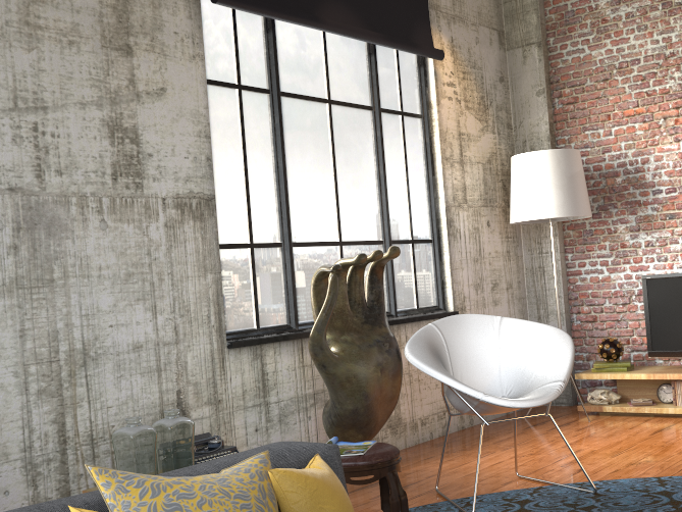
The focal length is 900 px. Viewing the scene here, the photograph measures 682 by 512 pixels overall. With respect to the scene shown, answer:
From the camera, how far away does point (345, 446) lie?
174 inches

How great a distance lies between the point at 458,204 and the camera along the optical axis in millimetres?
7622

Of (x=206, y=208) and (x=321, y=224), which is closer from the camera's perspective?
(x=206, y=208)

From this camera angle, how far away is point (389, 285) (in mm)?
6955

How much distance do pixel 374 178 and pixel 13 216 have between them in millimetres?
3071

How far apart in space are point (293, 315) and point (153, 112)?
1.67 meters

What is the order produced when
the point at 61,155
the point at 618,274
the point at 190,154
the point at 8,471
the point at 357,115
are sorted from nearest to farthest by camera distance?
the point at 8,471, the point at 61,155, the point at 190,154, the point at 357,115, the point at 618,274

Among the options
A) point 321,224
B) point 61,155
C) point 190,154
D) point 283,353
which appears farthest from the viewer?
point 321,224

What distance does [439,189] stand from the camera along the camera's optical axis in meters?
7.50

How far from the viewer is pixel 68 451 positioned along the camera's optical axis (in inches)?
184

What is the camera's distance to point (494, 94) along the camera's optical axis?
8241 millimetres

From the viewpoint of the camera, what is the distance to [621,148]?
786 cm

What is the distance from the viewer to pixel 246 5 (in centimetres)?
572

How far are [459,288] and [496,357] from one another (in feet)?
7.06

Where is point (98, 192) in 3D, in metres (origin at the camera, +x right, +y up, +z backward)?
(-1.30, 0.34, -4.93)

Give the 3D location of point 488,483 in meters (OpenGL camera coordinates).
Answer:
(0.89, -1.38, -5.42)

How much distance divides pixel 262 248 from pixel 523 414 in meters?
3.21

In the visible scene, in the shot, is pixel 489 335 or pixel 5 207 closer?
pixel 5 207

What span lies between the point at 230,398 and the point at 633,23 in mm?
4862

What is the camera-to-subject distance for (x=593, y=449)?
615 cm

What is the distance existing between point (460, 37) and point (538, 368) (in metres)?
3.70

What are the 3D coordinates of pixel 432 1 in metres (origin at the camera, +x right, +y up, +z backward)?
(0.77, 2.13, -7.57)

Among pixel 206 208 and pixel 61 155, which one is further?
pixel 206 208
